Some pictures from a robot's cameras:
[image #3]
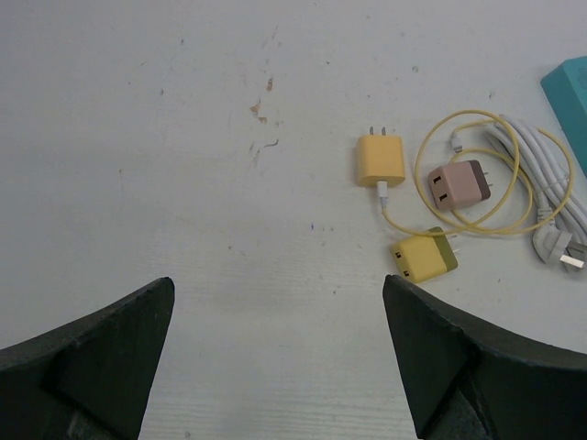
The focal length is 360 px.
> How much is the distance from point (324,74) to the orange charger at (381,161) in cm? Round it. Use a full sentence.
The real-world distance between point (324,74) and the orange charger at (381,161) is approximately 12 centimeters.
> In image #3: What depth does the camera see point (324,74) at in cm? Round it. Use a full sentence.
Point (324,74) is at a depth of 38 centimeters.
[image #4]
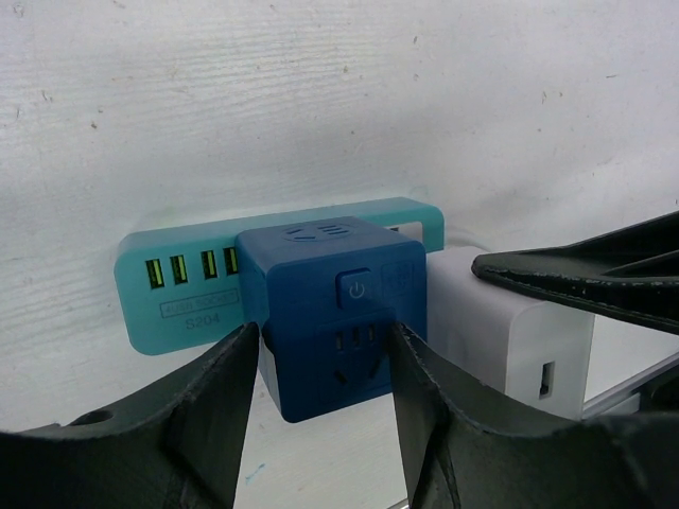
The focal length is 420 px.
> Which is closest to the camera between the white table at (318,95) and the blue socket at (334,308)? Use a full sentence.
Comparing how far the white table at (318,95) and the blue socket at (334,308) are from the camera, the nearer is the blue socket.
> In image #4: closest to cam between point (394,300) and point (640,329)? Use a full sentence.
Between point (394,300) and point (640,329), the one more in the foreground is point (394,300).
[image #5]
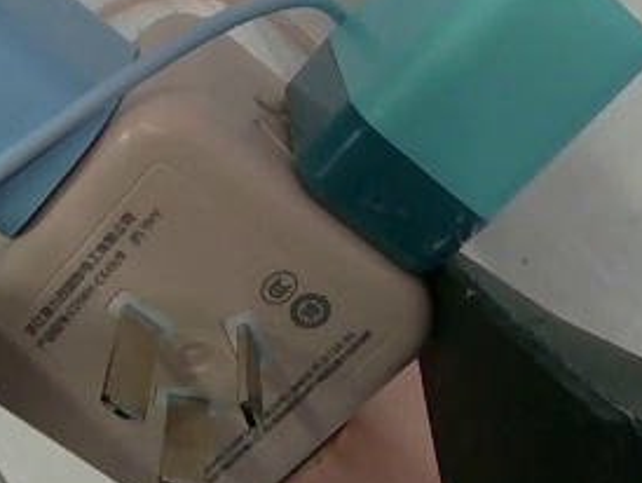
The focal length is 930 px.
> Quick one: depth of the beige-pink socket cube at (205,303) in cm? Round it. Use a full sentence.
The depth of the beige-pink socket cube at (205,303) is 13 centimeters.
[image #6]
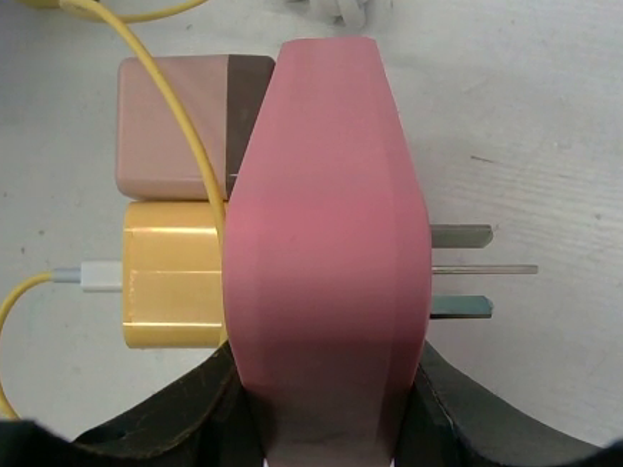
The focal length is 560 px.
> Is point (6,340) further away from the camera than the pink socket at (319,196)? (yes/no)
Yes.
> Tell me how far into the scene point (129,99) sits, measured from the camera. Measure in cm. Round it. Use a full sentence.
The depth at point (129,99) is 16 centimeters.
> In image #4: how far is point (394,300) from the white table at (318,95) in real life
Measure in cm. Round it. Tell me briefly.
Straight-line distance, the white table at (318,95) to point (394,300): 12 centimeters.
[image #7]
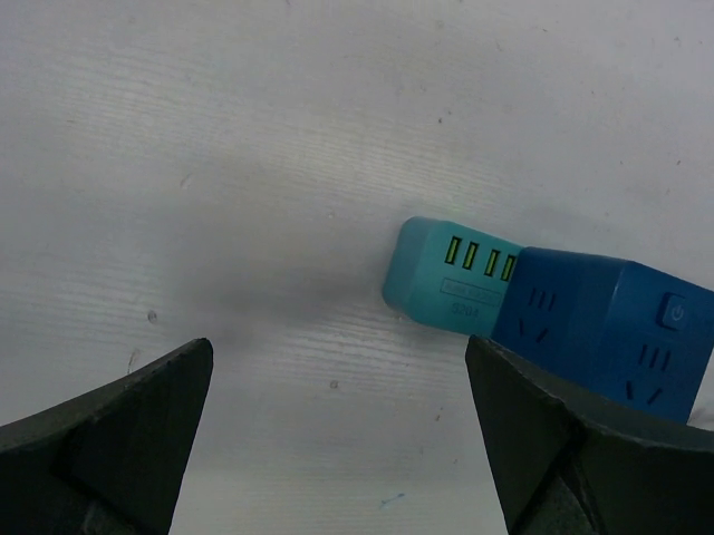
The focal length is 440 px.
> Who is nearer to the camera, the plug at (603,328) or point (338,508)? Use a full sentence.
Between the plug at (603,328) and point (338,508), the one more in the foreground is the plug at (603,328).
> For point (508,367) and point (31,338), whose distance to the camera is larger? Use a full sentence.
From the camera's viewpoint, the farther of point (508,367) and point (31,338) is point (31,338).
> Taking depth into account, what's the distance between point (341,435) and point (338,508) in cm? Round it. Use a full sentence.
Measured point to point, point (341,435) and point (338,508) are 4 centimeters apart.
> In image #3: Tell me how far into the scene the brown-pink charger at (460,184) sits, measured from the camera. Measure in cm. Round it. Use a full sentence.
From the lens, the brown-pink charger at (460,184) is about 33 centimeters away.
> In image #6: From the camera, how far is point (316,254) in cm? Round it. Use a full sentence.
Point (316,254) appears at a camera distance of 8 centimeters.
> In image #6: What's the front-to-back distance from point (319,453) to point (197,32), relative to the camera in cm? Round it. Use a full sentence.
Point (197,32) sits deeper in the scene than point (319,453), by 17 centimeters.
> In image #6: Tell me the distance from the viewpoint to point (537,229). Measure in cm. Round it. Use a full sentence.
Relative to the camera, point (537,229) sits at a depth of 23 centimeters.
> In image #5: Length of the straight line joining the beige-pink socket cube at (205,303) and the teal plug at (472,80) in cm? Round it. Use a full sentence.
The beige-pink socket cube at (205,303) and the teal plug at (472,80) sit about 5 centimeters from each other.
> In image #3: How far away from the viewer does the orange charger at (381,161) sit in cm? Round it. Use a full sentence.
The distance from the camera to the orange charger at (381,161) is 33 centimeters.
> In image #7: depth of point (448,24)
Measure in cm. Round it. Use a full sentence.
From the lens, point (448,24) is about 21 centimeters away.
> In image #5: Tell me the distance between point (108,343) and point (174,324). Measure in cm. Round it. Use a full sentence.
As the crow flies, point (108,343) to point (174,324) is 1 centimeter.
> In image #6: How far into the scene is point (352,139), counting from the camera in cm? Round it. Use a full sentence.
From the look of it, point (352,139) is 10 centimeters from the camera.
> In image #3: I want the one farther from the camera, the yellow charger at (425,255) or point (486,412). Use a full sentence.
Comparing point (486,412) and the yellow charger at (425,255), the more distant object is the yellow charger at (425,255).
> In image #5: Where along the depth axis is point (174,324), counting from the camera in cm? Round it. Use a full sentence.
The camera is separated from point (174,324) by 13 centimeters.
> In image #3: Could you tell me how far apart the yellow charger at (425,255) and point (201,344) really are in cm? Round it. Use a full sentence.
The straight-line distance between the yellow charger at (425,255) and point (201,344) is 21 centimeters.
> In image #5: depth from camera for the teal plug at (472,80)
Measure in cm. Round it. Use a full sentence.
Along the camera's viewing axis, the teal plug at (472,80) is 12 centimeters out.
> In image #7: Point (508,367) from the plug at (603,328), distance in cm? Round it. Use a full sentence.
The distance from point (508,367) to the plug at (603,328) is 6 centimeters.
